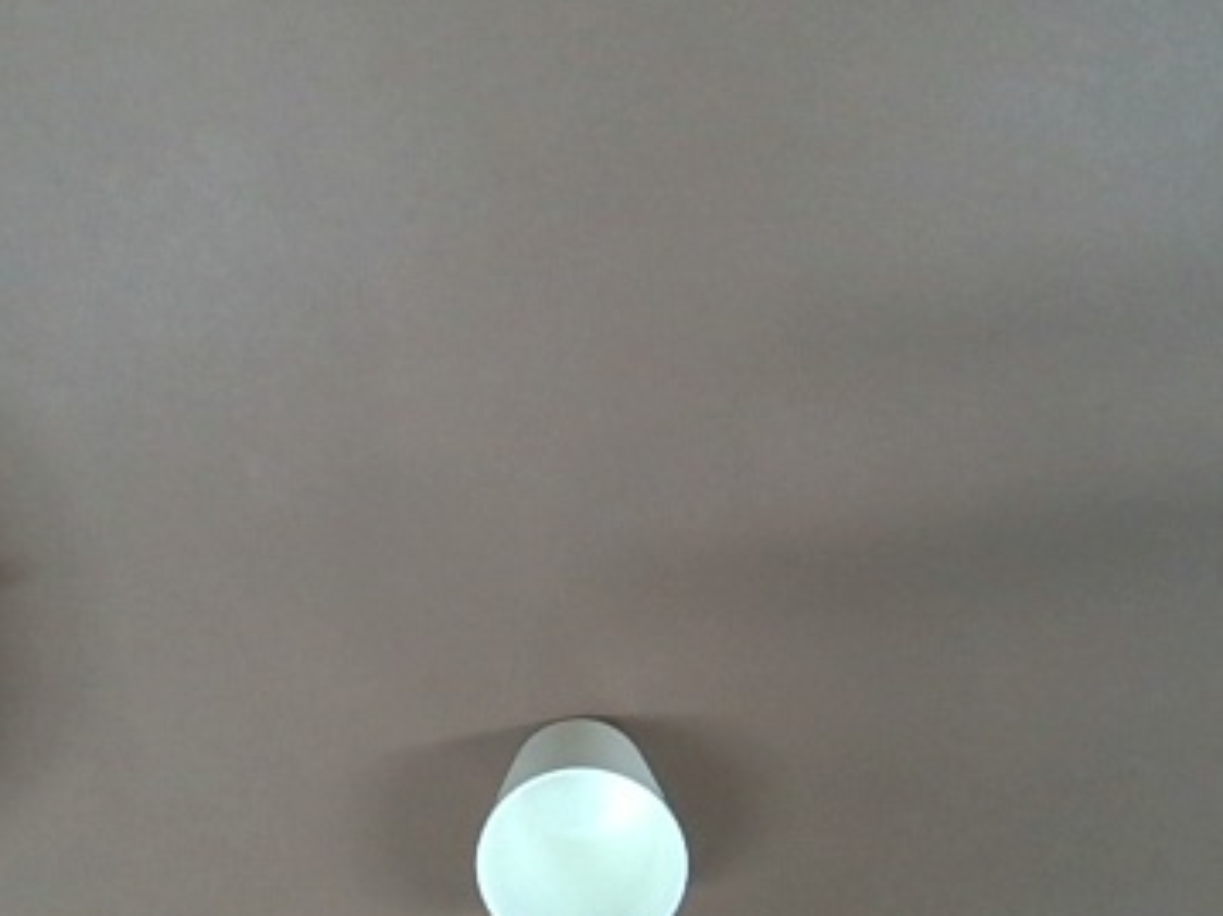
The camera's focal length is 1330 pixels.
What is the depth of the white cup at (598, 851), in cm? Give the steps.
Real span ≈ 7.5 cm
Edge pixels: (498, 804), (683, 891)
Span in pixels = √((683 - 498)² + (891 - 804)²) = 204 px
Distance = focal length × real span / span in pixels = 1330 × 7.5 / 204 = 48.9 cm
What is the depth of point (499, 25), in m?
0.50
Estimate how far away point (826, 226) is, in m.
0.51
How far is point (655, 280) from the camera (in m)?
0.52
